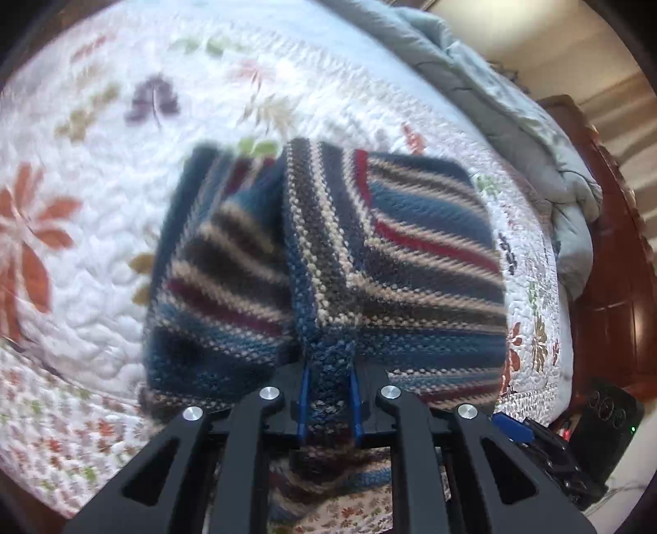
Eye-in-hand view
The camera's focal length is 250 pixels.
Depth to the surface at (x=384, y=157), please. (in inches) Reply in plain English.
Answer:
7.3 inches or so.
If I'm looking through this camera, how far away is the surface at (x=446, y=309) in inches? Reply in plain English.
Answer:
Approximately 5.8 inches.
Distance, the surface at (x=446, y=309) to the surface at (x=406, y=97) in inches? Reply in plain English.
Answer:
It's about 21.1 inches.
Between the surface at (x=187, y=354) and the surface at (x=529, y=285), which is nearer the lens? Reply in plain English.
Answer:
The surface at (x=187, y=354) is closer to the camera.
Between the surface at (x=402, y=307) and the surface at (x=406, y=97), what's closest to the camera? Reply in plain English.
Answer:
The surface at (x=402, y=307) is the nearer one.
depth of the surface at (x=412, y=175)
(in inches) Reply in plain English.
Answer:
About 7.1 inches from the camera.
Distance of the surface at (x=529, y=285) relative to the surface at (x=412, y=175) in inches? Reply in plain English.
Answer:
They're about 19.1 inches apart.
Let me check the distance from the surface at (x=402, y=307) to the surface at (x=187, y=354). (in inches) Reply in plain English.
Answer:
It's about 4.9 inches.
